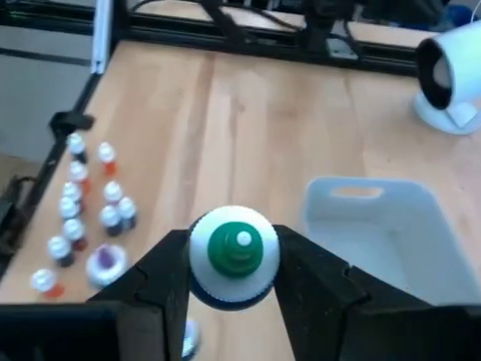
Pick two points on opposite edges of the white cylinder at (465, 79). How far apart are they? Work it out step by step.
True size ≈ 16.3 cm
Endpoints: (465, 25), (465, 133)
Apparent size = 133 − 25 = 108 px
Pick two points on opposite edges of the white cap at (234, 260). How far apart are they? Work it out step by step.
True size ≈ 2.9 cm
Endpoints: (234, 206), (234, 310)
Apparent size = 310 − 206 = 104 px
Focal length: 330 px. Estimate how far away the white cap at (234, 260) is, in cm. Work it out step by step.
Depth = focal length × true size / apparent size = 330 × 2.9 / 104 = 9.2 cm
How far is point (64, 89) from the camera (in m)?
1.706
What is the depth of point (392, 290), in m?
0.064
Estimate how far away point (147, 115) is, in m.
0.498
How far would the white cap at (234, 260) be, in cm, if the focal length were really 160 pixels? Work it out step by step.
Depth = focal length × true size / apparent size = 160 × 2.9 / 104 = 4.5 cm
